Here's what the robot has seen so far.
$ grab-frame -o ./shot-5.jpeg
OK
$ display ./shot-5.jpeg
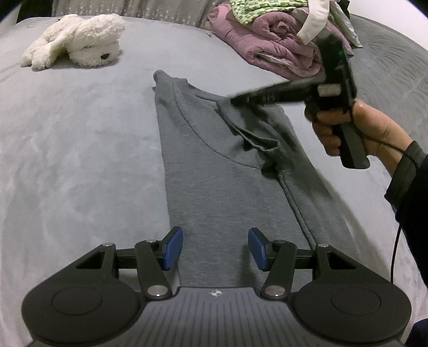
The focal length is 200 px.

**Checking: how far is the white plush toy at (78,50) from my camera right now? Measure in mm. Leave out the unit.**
262

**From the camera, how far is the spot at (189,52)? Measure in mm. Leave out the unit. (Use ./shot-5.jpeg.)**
530

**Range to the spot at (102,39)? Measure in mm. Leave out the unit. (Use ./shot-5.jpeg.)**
270

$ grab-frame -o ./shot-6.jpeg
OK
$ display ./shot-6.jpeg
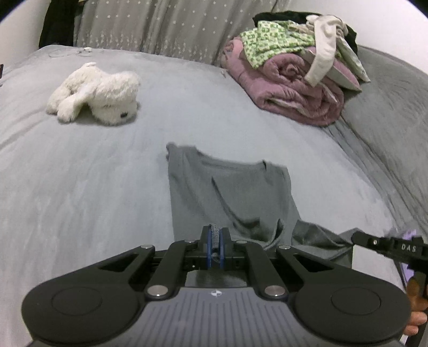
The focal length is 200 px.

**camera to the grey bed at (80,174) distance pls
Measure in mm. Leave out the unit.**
290

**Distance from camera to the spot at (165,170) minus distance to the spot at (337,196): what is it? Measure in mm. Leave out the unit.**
-145

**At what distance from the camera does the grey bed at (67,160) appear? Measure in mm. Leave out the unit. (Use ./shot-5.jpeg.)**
167

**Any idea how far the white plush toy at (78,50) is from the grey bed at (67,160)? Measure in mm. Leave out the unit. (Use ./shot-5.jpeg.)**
297

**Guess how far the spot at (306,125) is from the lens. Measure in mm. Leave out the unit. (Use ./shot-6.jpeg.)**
903

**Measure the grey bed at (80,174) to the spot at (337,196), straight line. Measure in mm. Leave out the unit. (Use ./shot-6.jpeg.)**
642

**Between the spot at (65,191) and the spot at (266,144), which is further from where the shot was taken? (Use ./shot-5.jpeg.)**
spot at (266,144)

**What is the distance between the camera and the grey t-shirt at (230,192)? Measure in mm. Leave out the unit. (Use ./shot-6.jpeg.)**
363

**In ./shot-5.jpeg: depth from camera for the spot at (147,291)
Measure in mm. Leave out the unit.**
60

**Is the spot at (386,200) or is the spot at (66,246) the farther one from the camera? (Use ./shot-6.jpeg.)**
spot at (386,200)

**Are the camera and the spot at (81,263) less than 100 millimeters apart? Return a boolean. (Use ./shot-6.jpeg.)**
false

